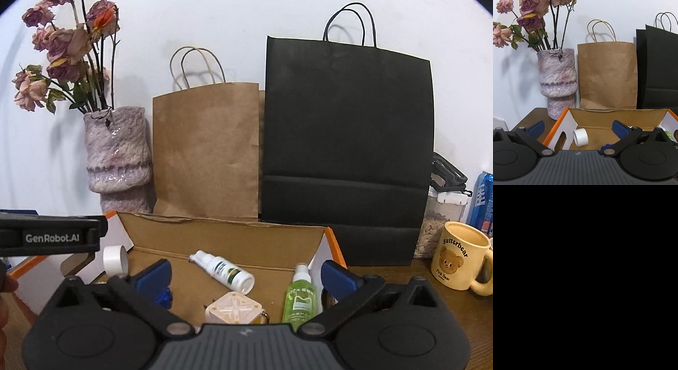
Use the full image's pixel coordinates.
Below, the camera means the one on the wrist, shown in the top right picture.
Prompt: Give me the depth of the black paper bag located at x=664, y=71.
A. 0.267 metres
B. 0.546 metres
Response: A. 0.267 metres

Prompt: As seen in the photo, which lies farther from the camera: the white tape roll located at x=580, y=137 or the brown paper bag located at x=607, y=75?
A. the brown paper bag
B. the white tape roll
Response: A. the brown paper bag

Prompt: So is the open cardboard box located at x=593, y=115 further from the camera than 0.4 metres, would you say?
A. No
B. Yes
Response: A. No

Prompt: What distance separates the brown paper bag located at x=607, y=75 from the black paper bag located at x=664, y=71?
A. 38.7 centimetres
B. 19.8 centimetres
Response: B. 19.8 centimetres

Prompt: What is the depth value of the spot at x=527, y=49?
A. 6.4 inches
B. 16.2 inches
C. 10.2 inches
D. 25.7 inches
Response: B. 16.2 inches

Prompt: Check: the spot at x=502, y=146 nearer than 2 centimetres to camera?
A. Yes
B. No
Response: B. No

